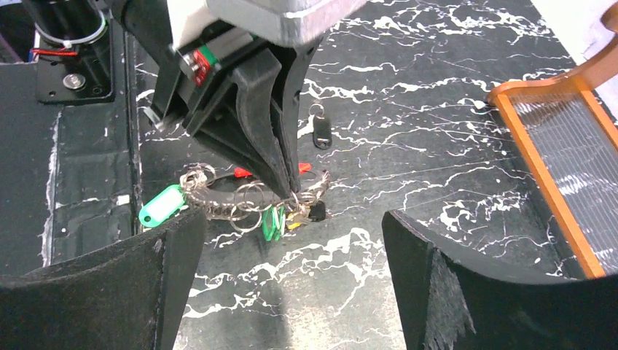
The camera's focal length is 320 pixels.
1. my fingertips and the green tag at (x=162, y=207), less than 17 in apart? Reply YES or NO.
YES
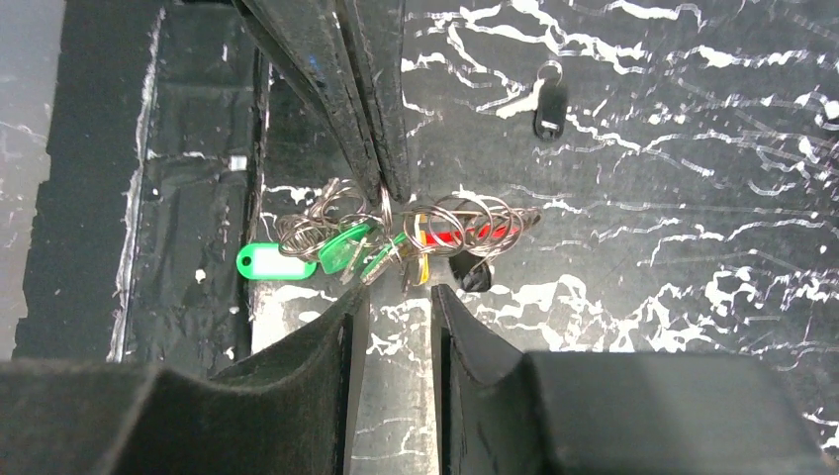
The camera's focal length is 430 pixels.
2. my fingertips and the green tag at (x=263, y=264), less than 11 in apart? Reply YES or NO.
YES
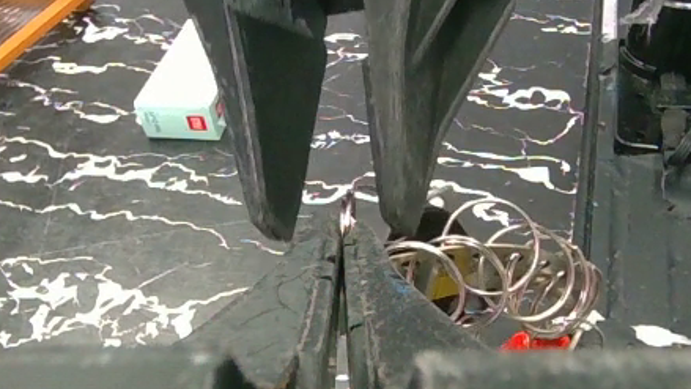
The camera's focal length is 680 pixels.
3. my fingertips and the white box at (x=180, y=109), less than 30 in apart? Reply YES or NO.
YES
